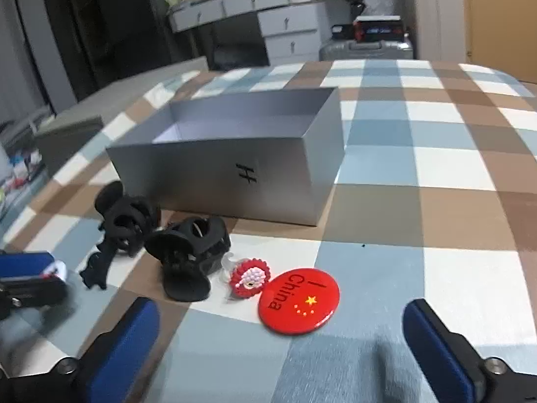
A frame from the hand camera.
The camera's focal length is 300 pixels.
Prompt: Is the width of the red round badge under 61 millimeters? Answer yes or no.
Response: yes

Prompt: The location of the grey box at column 249, row 155: how do I move the red round badge at column 300, row 299 there, using the camera's left/right, up/down and forward/back?
Response: 29 millimeters left, 78 millimeters up and 31 millimeters forward

